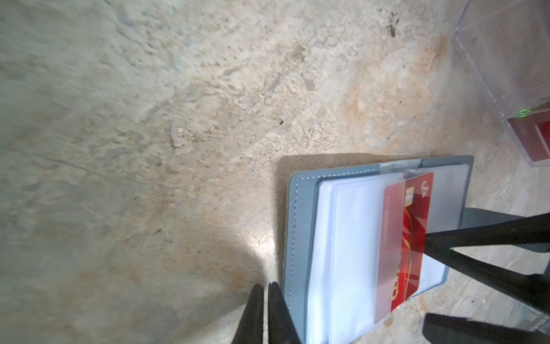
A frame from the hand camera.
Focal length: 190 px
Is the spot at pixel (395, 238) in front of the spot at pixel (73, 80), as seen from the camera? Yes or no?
no

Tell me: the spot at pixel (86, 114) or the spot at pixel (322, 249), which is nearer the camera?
the spot at pixel (86, 114)

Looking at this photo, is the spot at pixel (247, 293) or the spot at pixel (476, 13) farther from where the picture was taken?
the spot at pixel (476, 13)

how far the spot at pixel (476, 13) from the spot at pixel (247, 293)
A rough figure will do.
22 cm

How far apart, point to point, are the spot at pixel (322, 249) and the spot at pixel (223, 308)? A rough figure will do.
6 cm

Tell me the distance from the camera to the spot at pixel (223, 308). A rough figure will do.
9 cm

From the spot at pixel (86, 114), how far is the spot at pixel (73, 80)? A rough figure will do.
1 cm

